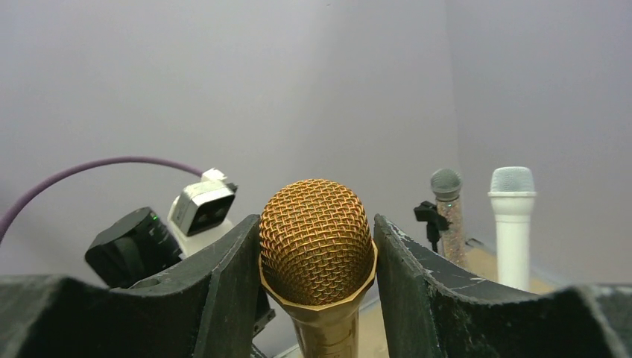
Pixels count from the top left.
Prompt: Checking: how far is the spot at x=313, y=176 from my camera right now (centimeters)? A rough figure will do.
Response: Approx. 73 cm.

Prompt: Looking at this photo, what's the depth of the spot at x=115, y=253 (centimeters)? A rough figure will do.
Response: Approx. 29 cm.

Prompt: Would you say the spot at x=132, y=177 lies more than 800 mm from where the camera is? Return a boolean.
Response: False

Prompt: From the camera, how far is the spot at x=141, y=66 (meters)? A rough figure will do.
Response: Approx. 0.55 m.

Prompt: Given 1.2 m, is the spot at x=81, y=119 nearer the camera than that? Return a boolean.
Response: True

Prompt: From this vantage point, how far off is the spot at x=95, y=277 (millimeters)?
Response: Approx. 626 mm.

